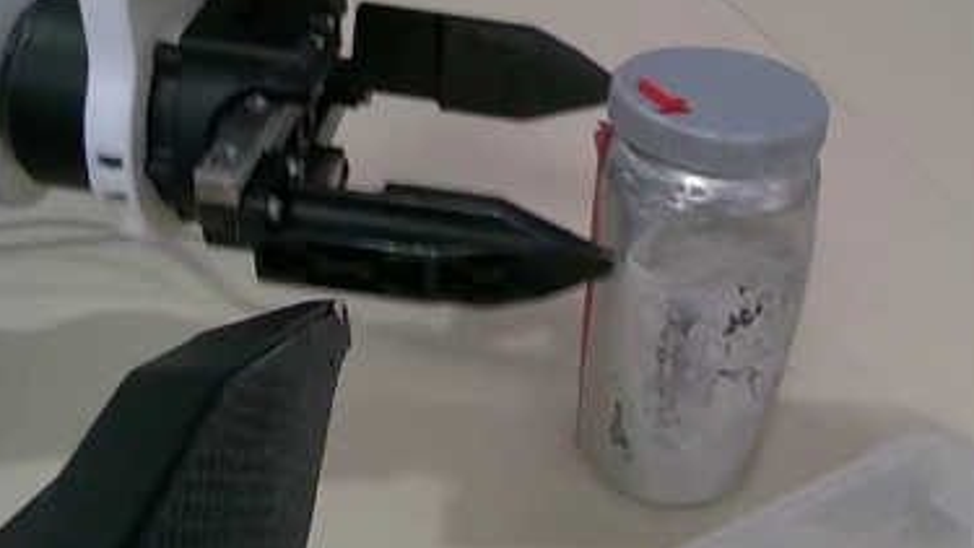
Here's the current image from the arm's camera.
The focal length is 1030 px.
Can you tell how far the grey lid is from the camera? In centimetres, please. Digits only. 22.7
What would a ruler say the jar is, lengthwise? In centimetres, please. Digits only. 11.7
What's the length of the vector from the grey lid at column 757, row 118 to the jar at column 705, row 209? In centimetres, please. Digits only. 2.3
